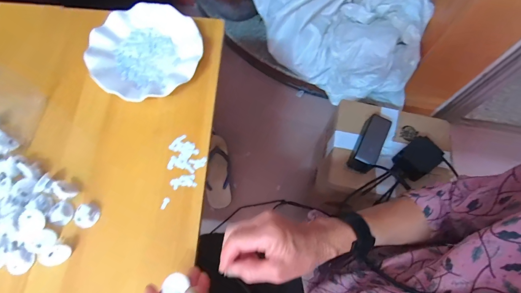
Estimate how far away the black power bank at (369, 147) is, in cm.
63.5
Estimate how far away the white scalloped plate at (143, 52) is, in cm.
46.3
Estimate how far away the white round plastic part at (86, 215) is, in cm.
38.9
